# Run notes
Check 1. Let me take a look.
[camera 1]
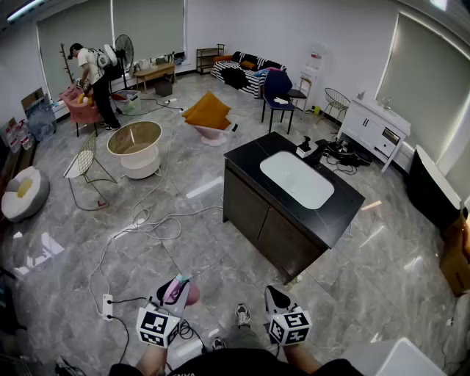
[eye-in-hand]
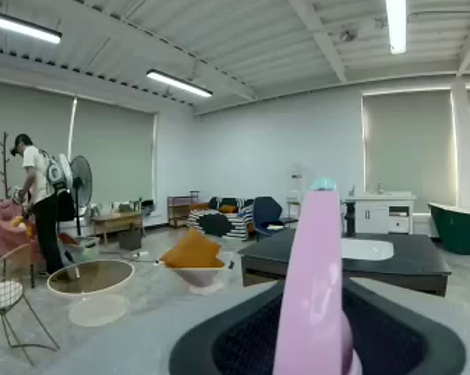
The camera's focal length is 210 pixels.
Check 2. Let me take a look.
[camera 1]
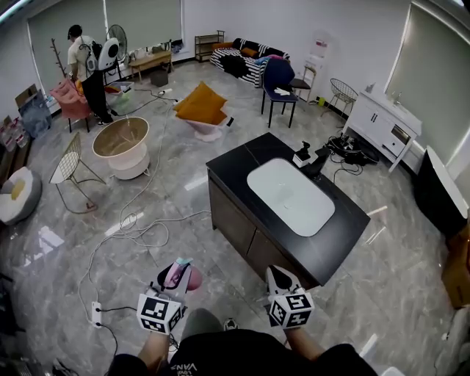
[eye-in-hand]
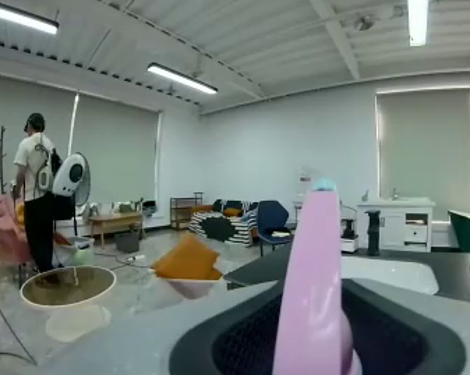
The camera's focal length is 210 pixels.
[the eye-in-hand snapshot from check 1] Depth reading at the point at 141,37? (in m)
around 2.52 m

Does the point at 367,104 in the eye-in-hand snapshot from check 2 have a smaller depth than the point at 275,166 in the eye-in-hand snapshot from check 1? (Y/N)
Y

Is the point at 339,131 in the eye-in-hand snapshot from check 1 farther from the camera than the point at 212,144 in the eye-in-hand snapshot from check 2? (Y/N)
N

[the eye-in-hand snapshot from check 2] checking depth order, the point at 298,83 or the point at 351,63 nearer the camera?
the point at 351,63

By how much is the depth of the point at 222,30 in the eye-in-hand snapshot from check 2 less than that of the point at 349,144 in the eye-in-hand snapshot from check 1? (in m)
0.77 m

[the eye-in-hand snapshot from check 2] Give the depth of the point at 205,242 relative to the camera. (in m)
around 3.98 m

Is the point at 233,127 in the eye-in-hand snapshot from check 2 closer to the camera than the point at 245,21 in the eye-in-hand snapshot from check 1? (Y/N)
N

